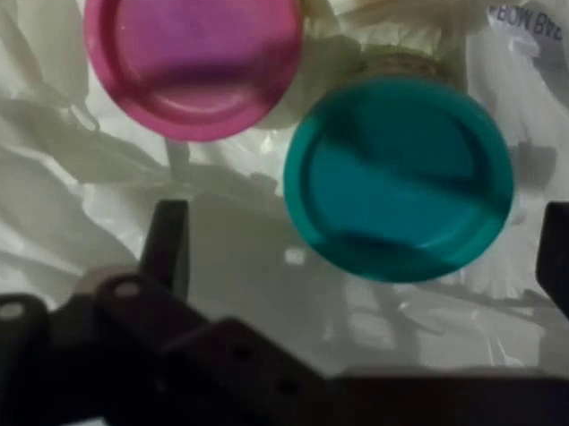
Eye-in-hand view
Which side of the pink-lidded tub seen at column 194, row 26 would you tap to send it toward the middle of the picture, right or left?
Left
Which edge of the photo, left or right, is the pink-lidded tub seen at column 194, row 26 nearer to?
Left
